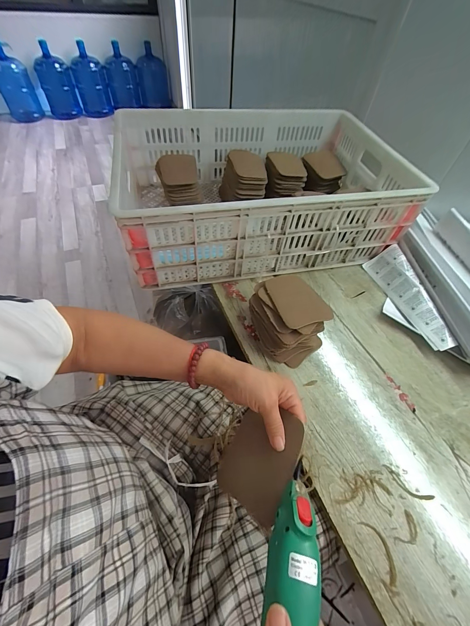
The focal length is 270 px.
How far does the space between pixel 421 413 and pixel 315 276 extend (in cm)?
33.4

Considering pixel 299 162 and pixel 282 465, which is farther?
pixel 299 162

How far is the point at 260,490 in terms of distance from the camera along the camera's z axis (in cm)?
29.9

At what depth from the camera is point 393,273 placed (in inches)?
23.86

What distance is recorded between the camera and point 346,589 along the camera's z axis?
2.317 feet

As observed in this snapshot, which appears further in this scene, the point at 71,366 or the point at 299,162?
the point at 299,162

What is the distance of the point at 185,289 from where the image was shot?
0.950 m

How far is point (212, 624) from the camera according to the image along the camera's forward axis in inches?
11.59

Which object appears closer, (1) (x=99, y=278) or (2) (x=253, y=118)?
(2) (x=253, y=118)

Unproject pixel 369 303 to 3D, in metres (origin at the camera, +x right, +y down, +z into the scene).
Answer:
(0.291, -0.020, 0.580)

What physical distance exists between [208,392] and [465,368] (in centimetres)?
48.4

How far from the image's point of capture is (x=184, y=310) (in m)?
0.890

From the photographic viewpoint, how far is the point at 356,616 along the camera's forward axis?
0.678 meters

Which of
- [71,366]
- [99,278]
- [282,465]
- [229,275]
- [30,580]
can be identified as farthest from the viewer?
[99,278]

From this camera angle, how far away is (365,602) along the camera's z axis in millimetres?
690

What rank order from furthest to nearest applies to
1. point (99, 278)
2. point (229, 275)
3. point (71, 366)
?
point (99, 278) > point (229, 275) > point (71, 366)

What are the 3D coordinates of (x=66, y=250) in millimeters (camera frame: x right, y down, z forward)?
(-932, -348, 1476)

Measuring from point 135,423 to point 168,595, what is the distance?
20.9 cm

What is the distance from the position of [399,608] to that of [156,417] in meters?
0.381

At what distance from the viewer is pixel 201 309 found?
907mm

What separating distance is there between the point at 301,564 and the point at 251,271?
18.98 inches

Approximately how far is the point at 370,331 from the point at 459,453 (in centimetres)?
23.0

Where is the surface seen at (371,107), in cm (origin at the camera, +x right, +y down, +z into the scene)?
(41.1, -61.9, 80.2)
